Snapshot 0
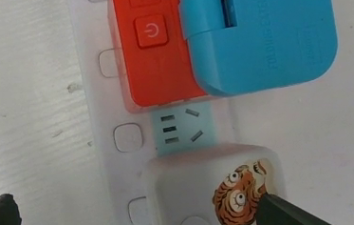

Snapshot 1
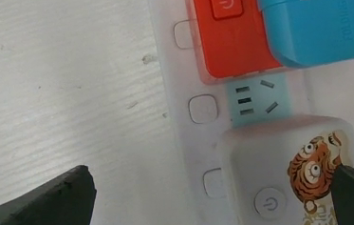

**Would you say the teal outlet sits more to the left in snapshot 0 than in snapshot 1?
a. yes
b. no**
a.

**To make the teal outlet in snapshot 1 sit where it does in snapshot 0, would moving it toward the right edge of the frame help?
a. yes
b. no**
b.

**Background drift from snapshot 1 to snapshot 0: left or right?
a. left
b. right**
a.

